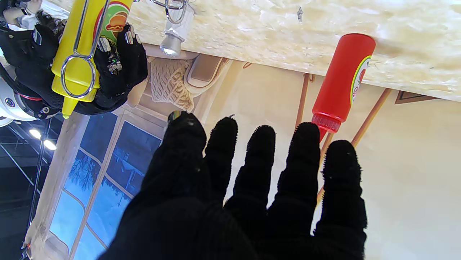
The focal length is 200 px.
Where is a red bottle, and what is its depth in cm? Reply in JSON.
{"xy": [356, 46], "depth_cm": 26.0}
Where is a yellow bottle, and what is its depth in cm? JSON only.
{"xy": [79, 76], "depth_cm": 19.5}
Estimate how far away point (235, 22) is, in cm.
34.4
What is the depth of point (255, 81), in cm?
55.8
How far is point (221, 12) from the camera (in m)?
0.33
